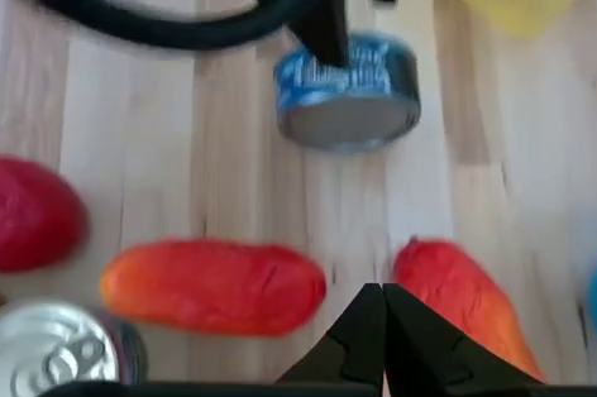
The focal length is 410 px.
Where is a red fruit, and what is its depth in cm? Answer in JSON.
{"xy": [12, 215], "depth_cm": 21.5}
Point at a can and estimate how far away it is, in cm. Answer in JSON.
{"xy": [349, 108], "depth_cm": 21.4}
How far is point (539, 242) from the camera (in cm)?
27.7
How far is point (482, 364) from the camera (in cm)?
6.3
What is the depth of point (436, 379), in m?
0.060
